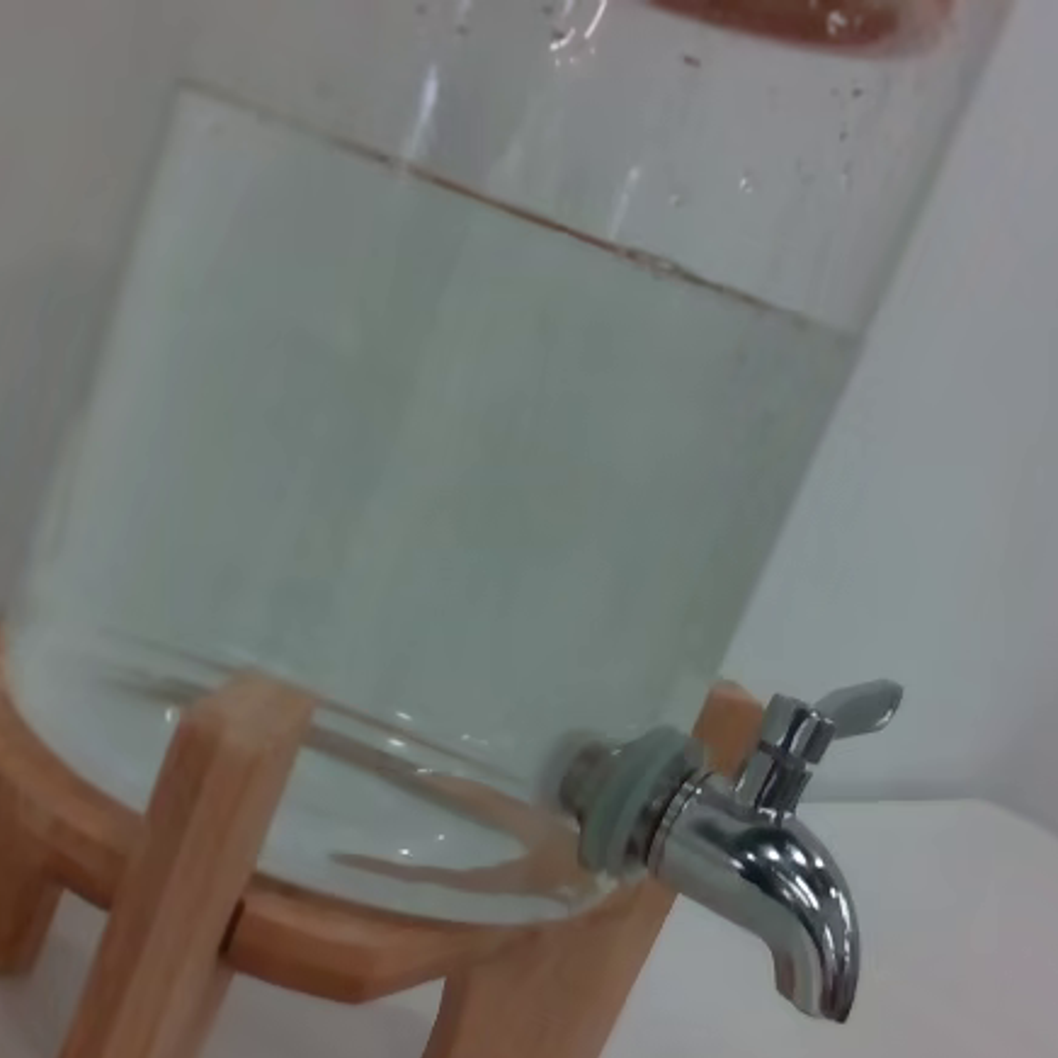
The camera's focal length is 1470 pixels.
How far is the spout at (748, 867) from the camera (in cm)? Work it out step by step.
Physical size ≈ 4.2 cm
Edges: (681, 804), (858, 971)
Size in pixels = √((858 - 681)² + (971 - 804)²) = 243 px
Distance = focal length · physical size / size in pixels = 1470 · 4.2 / 243 = 25.4 cm
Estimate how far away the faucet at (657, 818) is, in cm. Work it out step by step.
Physical size ≈ 4.8 cm
Edges: (563, 804), (822, 844)
Size in pixels = √((822 - 563)² + (844 - 804)²) = 262 px
Distance = focal length · physical size / size in pixels = 1470 · 4.8 / 262 = 26.9 cm
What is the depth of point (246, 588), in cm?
28.2
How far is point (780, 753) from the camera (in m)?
0.273
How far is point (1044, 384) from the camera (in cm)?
70.1
